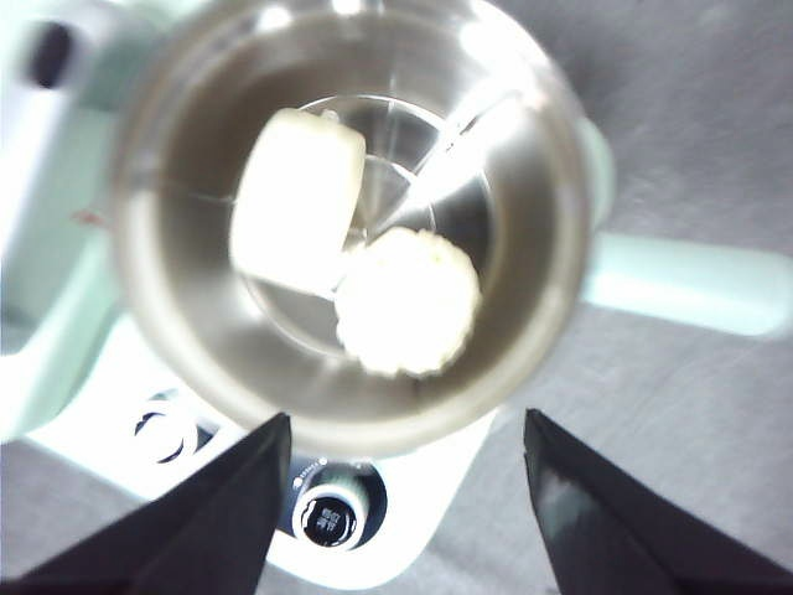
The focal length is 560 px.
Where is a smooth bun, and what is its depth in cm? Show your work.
Location: (295, 200)
Edge pixels: (273, 282), (320, 116)
Size in the image = √((320 − 273)² + (282 − 116)²) = 173 px
Real size ≈ 6.0 cm
Depth = focal length × real size ÷ size in the image = 560 × 6.0 ÷ 173 = 19.4 cm
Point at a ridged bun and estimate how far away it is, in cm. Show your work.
Location: (408, 301)
Edge pixels: (386, 376), (426, 231)
Size in the image = √((426 − 386)² + (376 − 231)²) = 150 px
Real size ≈ 5.4 cm
Depth = focal length × real size ÷ size in the image = 560 × 5.4 ÷ 150 = 20.2 cm
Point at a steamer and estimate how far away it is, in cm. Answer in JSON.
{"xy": [519, 346], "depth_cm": 18.1}
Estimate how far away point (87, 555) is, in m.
0.071
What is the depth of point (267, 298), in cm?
21.2
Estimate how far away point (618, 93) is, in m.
0.309
